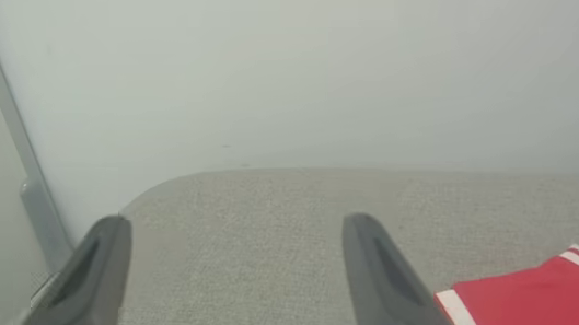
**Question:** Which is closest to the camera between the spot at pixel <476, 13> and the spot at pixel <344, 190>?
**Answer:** the spot at pixel <344, 190>

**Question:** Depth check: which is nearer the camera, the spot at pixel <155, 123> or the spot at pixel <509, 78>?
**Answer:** the spot at pixel <509, 78>

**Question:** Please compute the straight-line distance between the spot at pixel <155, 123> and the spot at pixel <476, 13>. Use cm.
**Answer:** 42.8 centimetres

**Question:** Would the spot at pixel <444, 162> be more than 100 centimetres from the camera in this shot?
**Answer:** nope

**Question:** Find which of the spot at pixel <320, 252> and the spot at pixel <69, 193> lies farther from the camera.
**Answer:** the spot at pixel <69, 193>

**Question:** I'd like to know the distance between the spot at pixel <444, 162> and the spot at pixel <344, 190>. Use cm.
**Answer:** 24.1 centimetres

